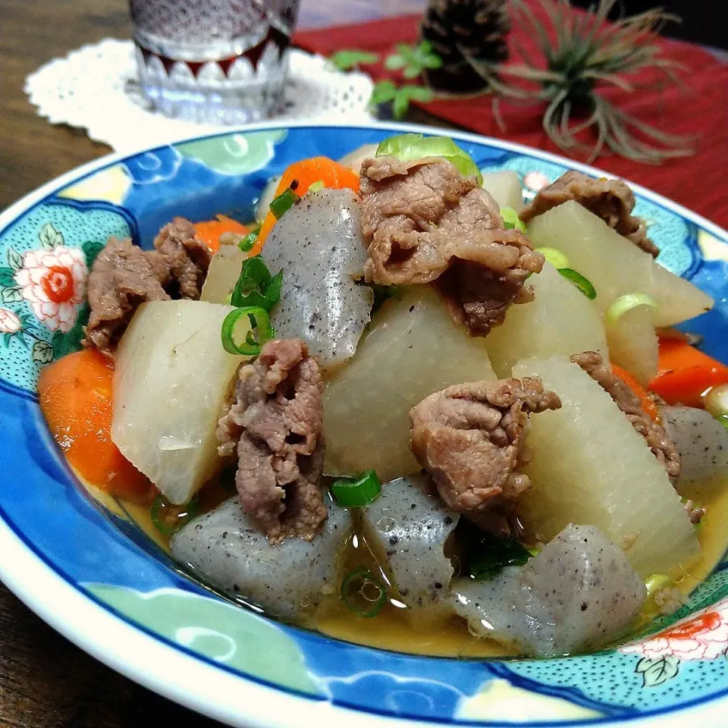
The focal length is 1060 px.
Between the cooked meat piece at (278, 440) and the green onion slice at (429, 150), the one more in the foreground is the cooked meat piece.
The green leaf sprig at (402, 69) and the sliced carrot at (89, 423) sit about 261 mm from each other.
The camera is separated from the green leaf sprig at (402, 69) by 462 mm.
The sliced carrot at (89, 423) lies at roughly 262 mm from the camera.
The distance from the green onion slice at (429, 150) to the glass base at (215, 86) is 156 mm.
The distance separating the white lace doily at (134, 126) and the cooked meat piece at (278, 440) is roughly 202 mm.
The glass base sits 409 mm from the camera.
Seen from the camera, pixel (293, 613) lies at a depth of 246 mm.
